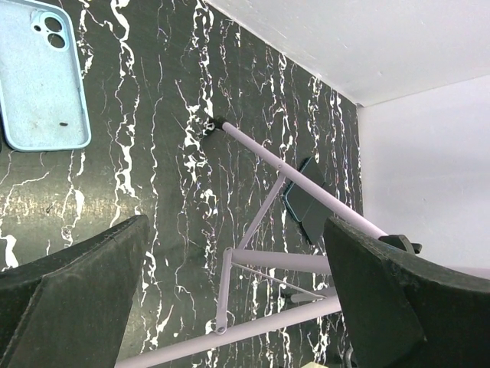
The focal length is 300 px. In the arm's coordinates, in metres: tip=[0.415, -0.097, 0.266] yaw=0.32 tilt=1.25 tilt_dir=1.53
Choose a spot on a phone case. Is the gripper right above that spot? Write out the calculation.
Phone case: at (43, 105)
Where the gripper would land: (70, 236)
Offset right in the picture ≈ -0.044 m
Offset up in the picture ≈ 0.130 m
Picture right, in the arm's axes = (cos(yaw), sin(yaw)) = (cos(0.32), sin(0.32)) = (0.949, 0.315)
Picture up, in the arm's axes = (-sin(yaw), cos(yaw)) = (-0.315, 0.949)
Move = offset right · picture right + offset up · picture up = -0.044 · (0.949, 0.315) + 0.130 · (-0.315, 0.949) = (-0.083, 0.110) m
Goal = tip + move = (0.415, -0.097) + (-0.083, 0.110) = (0.332, 0.013) m
Distance to move = √((-0.083)² + 0.110²) = 0.138 m
Lined up (within 0.02 m)? 0.138 ≥ 0.02, so no
